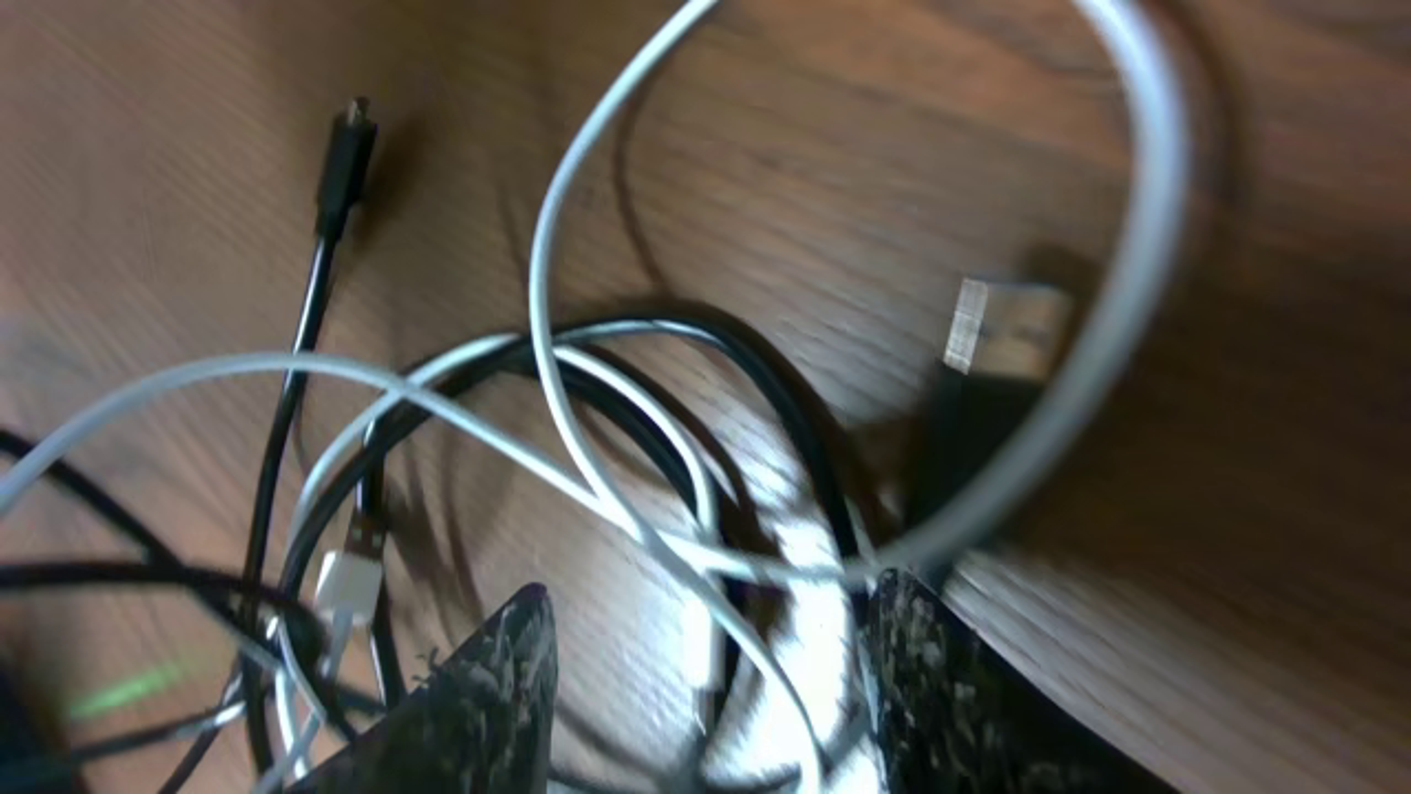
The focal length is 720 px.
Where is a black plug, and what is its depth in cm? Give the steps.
Pixel: (356, 131)
Edge pixels: (329, 242), (361, 98)
Span in the image = sqrt((361 - 329)^2 + (242 - 98)^2) = 148 px
True span ≈ 3.4 cm
Distance from the camera = focal length * true span / span in the image = 720 * 3.4 / 148 = 16.5 cm
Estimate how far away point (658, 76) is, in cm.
12.6
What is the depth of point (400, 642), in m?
0.181
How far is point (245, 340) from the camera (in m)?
0.204
